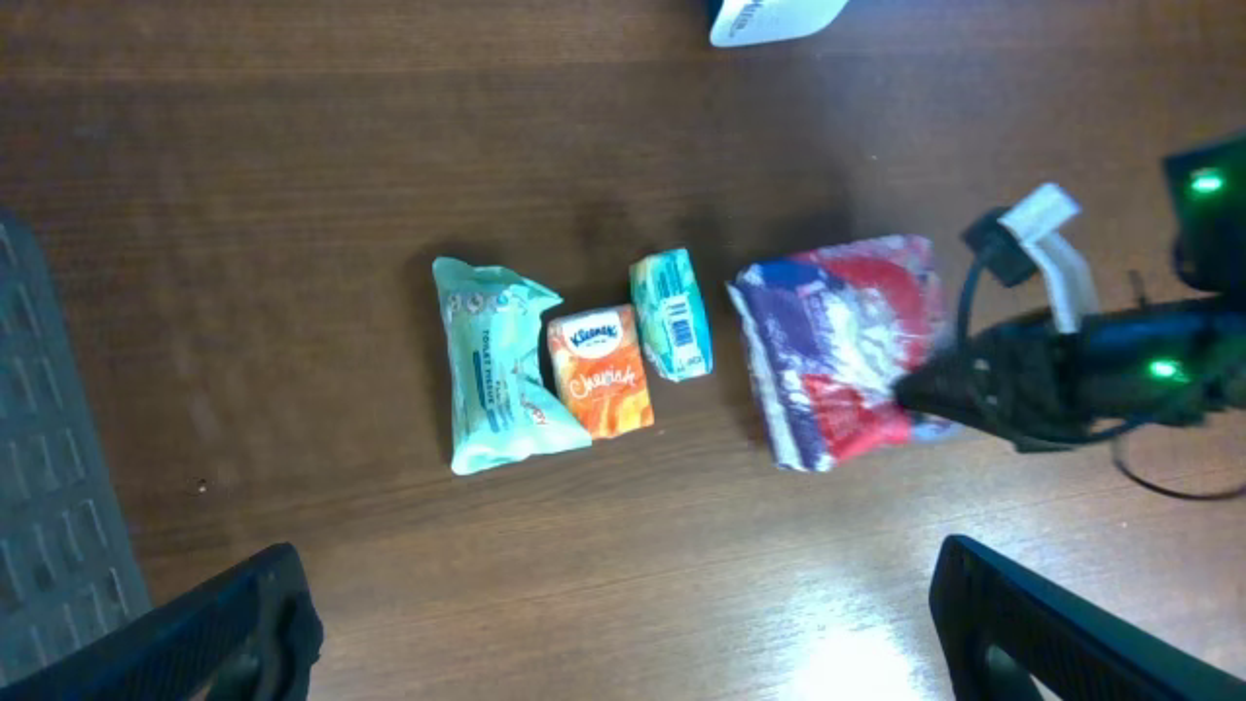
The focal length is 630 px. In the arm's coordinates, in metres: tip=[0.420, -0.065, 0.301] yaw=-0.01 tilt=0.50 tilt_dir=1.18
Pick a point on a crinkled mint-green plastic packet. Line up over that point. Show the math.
Crinkled mint-green plastic packet: at (516, 425)
Where the gripper would land: (528, 413)
Error right in the picture ~ -0.007 m
Error up in the picture ~ -0.007 m
Picture right, in the arm's axes = (cos(yaw), sin(yaw)) = (cos(-0.01), sin(-0.01)) = (1.000, -0.010)
Picture up, in the arm's axes = (-sin(yaw), cos(yaw)) = (0.010, 1.000)
Move = error right * picture right + error up * picture up = -0.007 * (1.000, -0.010) + (-0.007) * (0.010, 1.000) = (-0.007, -0.007) m
New position = tip + move = (0.420, -0.065) + (-0.007, -0.007) = (0.413, -0.072) m
Length of the move = sqrt((-0.007)**2 + (-0.007)**2) = 0.010 m
Lined up before moving (within 0.02 m)? 0.010 < 0.02, so yes
